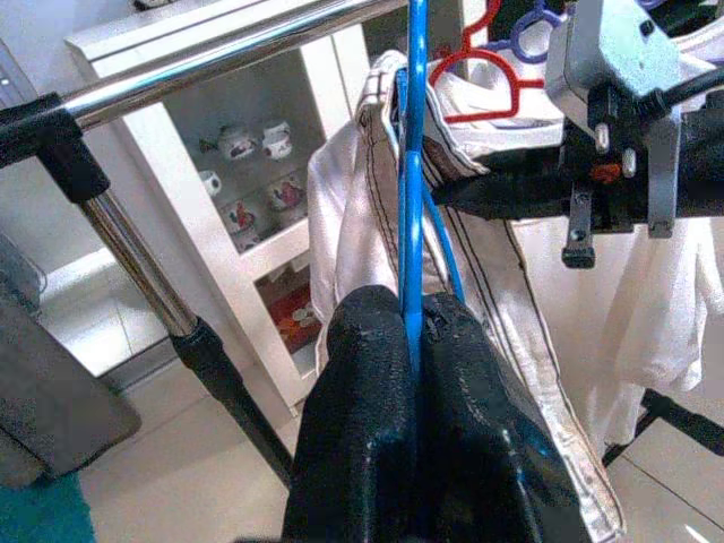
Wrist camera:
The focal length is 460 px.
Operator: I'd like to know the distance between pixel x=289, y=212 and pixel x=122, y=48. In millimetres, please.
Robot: 459
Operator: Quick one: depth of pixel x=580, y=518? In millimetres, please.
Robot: 59
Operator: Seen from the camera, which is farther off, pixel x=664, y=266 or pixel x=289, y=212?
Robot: pixel x=289, y=212
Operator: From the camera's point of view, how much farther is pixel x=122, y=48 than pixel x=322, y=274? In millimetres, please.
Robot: 81
